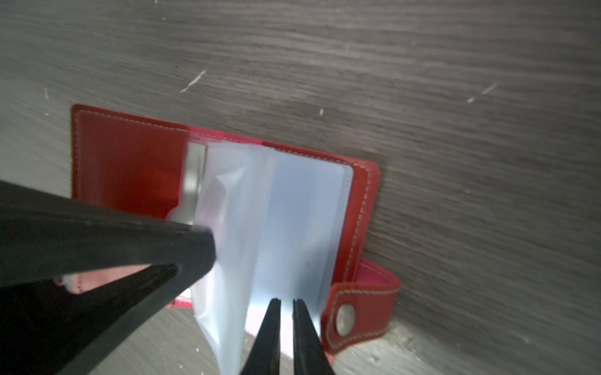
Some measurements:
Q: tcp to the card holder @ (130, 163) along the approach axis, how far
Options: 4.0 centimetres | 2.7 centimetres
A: 2.7 centimetres
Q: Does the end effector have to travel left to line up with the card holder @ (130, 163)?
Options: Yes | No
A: Yes
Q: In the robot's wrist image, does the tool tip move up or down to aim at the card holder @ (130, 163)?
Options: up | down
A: up
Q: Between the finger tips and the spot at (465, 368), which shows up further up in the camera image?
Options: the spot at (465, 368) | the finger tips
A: the finger tips
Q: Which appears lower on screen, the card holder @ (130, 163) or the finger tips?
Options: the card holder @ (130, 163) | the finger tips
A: the finger tips
